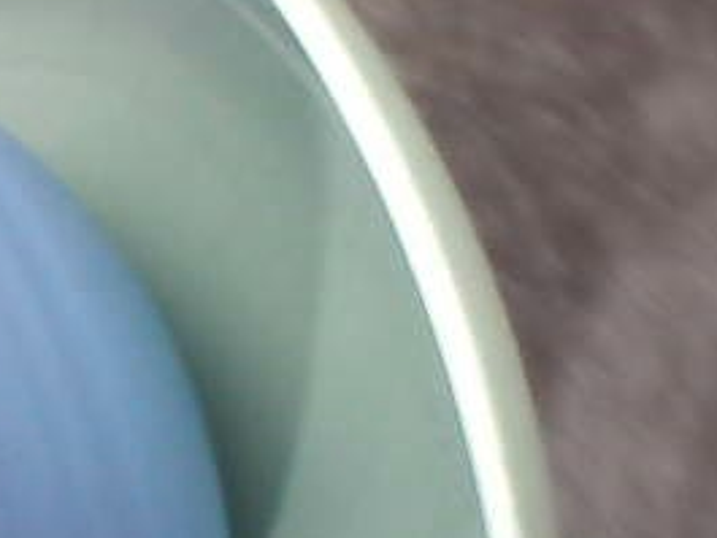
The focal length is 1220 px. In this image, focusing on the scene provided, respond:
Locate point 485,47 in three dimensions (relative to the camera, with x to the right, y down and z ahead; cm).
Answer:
(1.8, -3.1, 17.0)

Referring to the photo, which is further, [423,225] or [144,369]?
[144,369]

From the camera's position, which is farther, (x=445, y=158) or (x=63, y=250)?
(x=445, y=158)

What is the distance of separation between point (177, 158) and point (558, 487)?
0.066 metres

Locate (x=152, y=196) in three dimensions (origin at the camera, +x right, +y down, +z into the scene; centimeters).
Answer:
(-2.5, -0.9, 15.7)

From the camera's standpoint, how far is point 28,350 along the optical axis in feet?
0.390

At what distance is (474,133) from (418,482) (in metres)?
0.060

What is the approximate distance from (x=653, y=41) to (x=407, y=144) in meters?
0.055

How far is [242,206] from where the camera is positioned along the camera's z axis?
0.484 feet

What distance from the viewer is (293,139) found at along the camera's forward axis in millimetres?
139

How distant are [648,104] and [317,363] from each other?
0.176 ft

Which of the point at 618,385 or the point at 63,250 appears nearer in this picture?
the point at 63,250

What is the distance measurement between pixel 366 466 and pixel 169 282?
38mm

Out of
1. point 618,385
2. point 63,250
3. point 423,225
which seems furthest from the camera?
point 618,385

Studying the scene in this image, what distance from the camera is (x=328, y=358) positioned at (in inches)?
5.56

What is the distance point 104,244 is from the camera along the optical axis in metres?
0.144

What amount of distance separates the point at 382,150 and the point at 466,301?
0.62 inches

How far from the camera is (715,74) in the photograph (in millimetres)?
147

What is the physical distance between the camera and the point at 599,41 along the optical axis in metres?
0.158

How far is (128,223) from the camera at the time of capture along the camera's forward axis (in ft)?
0.525

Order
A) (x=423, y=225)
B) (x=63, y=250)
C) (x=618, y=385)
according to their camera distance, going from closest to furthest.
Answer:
(x=423, y=225), (x=63, y=250), (x=618, y=385)

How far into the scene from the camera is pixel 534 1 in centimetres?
16.4

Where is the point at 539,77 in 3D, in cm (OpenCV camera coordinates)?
(2.4, -2.6, 16.4)
